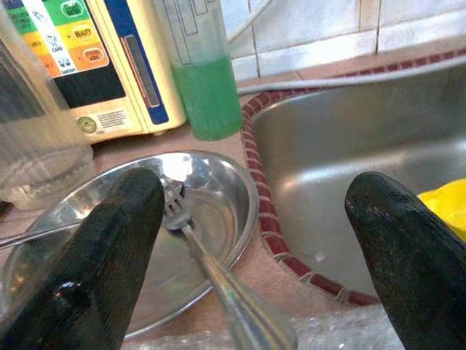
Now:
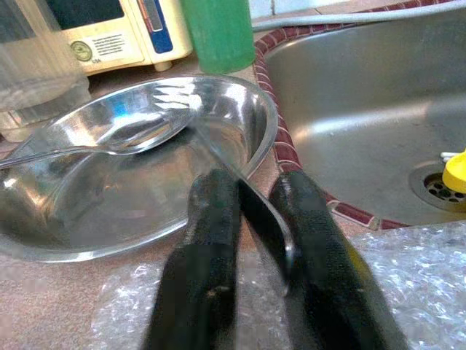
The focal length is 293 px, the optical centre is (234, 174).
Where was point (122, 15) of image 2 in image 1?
[124, 95]
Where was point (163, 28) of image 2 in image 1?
[160, 104]
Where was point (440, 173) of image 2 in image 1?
hidden
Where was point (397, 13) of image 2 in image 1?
[367, 78]
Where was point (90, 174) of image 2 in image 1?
hidden
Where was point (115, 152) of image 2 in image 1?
hidden
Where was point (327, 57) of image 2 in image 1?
[308, 116]
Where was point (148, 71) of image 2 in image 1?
[147, 137]
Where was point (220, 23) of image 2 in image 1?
[210, 99]
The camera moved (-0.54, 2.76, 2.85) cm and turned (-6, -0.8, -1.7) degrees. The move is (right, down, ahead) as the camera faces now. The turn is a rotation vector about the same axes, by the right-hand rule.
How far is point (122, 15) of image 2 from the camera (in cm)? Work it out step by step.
Same point in image 1: (124, 95)
Lens distortion: small
Corrected for the turn = (124, 95) rotated by (6, 0.8, 1.7) degrees = (128, 58)
Shift in y = 58 - 15 = 43 px
Pixels from centre = 58 - 174 = -116 px
Depth = (focal length * move down - pixels from centre * move ahead) / shift = (293 * 2.76 - (-116) * 2.85) / 43 = (808.68 - (-330.6)) / 43 = 1139.28 / 43 = 26.5 cm
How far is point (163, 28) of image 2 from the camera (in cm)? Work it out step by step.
Same point in image 1: (160, 104)
Lens distortion: small
Corrected for the turn = (160, 104) rotated by (6, 0.8, 1.7) degrees = (165, 69)
Shift in y = 69 - 28 = 41 px
Pixels from centre = 69 - 174 = -105 px
Depth = (focal length * move down - pixels from centre * move ahead) / shift = (293 * 2.76 - (-105) * 2.85) / 41 = (808.68 - (-299.25)) / 41 = 1107.93 / 41 = 27.0 cm
